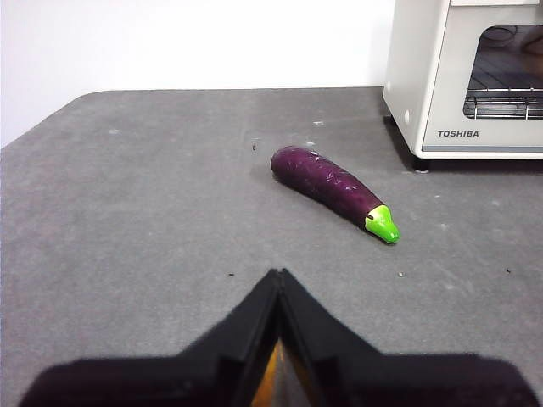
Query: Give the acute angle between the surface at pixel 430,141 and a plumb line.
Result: approximately 1 degree
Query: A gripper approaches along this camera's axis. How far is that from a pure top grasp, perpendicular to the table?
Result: approximately 57 degrees
